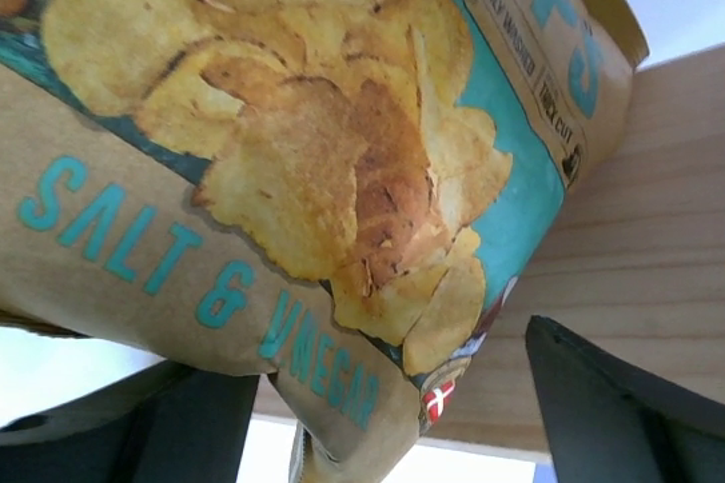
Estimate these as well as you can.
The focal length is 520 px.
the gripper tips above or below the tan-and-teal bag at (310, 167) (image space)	below
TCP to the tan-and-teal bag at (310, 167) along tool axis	0.5 centimeters
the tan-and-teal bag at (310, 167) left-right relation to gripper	left
